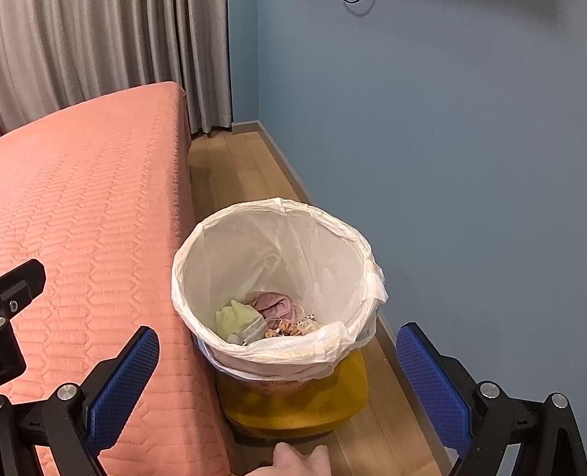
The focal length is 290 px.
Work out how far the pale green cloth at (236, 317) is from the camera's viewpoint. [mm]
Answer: About 465 mm
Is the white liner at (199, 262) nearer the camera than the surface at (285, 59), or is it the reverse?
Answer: The white liner at (199, 262)
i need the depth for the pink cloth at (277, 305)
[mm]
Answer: About 504 mm
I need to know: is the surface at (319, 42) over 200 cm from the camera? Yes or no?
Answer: No
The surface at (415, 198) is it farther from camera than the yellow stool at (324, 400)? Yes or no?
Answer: Yes
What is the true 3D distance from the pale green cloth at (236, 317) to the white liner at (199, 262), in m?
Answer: About 0.141 m
